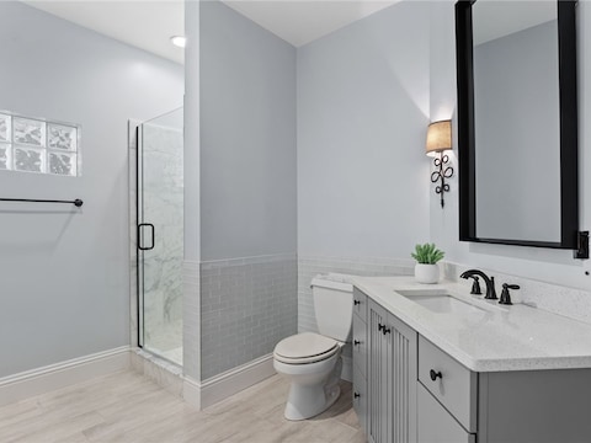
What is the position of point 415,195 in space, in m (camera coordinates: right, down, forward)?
(0.78, -0.17, 2.35)

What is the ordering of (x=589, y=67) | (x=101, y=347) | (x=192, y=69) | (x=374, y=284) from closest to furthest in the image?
(x=589, y=67), (x=374, y=284), (x=192, y=69), (x=101, y=347)

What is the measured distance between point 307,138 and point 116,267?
6.10 feet

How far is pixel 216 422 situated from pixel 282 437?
42cm

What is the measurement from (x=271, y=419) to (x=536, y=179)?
6.18ft

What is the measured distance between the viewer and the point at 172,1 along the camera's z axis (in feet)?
7.80

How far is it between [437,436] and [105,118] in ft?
9.66

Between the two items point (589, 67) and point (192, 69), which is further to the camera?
point (192, 69)

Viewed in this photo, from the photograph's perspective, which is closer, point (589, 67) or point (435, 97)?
point (589, 67)

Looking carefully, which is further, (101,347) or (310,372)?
(101,347)

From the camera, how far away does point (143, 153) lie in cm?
294

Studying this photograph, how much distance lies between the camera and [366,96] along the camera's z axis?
2.60 m

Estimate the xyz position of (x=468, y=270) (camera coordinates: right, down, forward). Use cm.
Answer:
(90, 25, 188)

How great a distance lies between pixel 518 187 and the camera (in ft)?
5.25

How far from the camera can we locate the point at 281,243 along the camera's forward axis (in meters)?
2.88

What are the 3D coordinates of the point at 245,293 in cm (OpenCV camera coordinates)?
(-36, 51, 257)

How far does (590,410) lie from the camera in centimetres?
94

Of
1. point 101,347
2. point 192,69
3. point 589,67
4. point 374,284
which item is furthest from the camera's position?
point 101,347

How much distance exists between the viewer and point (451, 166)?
2.08m

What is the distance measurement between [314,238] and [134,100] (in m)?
1.87

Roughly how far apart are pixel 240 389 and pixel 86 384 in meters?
1.12

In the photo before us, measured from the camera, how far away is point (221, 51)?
241cm

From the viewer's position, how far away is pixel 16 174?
234 centimetres
